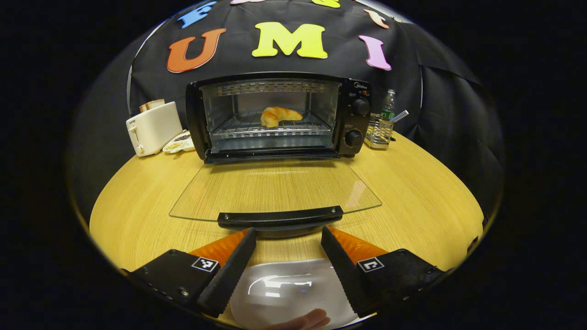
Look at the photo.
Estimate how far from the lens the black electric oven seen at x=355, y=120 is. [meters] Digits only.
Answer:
0.237
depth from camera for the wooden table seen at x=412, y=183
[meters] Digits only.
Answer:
0.231
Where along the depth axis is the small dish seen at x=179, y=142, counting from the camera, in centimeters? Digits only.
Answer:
34.3
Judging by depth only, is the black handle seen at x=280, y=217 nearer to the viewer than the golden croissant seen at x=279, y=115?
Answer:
Yes
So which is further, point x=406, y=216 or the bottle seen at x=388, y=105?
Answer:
bottle seen at x=388, y=105
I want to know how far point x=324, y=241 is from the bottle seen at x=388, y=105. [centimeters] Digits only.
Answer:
52.6
